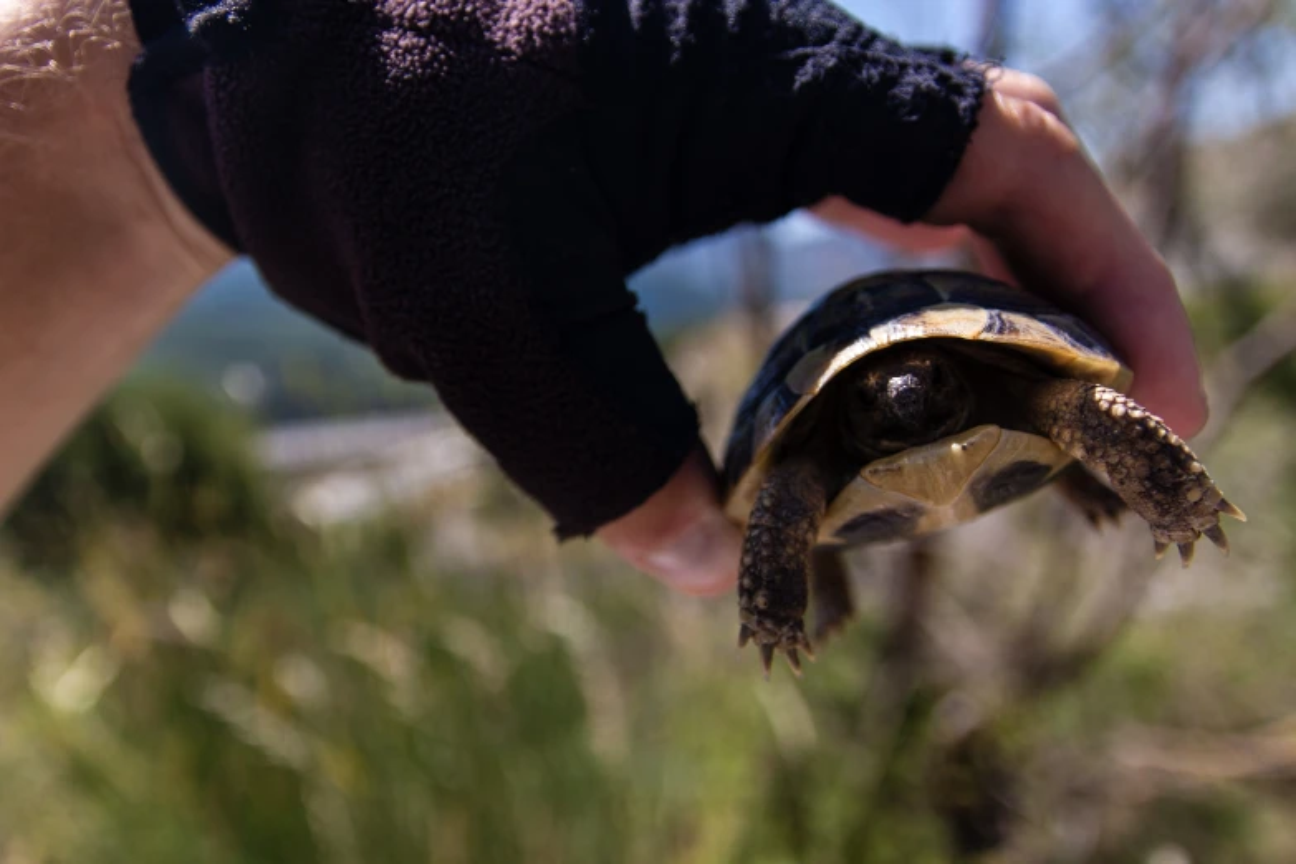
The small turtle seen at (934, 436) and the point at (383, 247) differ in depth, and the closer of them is the point at (383, 247).
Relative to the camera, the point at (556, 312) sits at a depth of 6 inches.
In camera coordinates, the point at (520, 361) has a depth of 6 inches.
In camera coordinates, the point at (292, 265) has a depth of 7 inches.
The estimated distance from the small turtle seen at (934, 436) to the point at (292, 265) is 5 inches.
